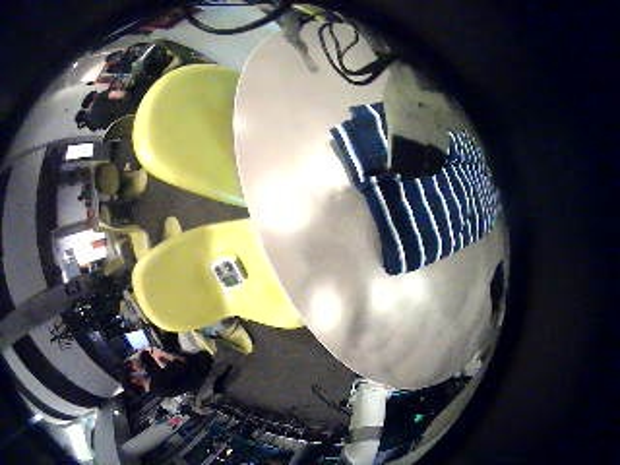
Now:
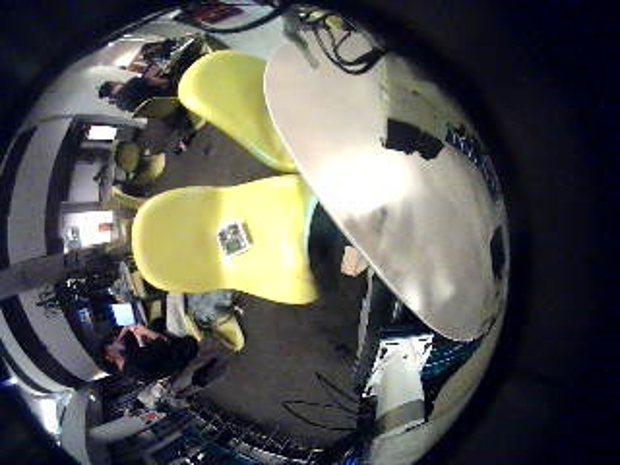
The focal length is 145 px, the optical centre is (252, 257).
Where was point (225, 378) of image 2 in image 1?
[242, 379]
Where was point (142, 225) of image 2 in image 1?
[143, 280]
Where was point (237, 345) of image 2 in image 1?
[247, 349]
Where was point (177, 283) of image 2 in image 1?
[183, 325]
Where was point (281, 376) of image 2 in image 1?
[291, 371]
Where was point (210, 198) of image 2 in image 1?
[203, 242]
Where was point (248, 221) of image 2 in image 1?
[242, 258]
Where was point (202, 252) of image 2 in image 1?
[202, 290]
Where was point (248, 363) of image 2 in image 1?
[260, 363]
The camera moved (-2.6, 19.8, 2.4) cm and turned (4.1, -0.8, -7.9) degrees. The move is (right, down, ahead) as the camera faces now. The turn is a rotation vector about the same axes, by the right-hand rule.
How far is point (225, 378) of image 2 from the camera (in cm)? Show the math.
Match in image 1: (242, 379)
Lens distortion: too large to triangulate
Estimated depth ~ 163.9 cm
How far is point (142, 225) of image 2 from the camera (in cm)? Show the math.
Match in image 1: (143, 280)
Lens distortion: too large to triangulate
Estimated depth ~ 44.7 cm
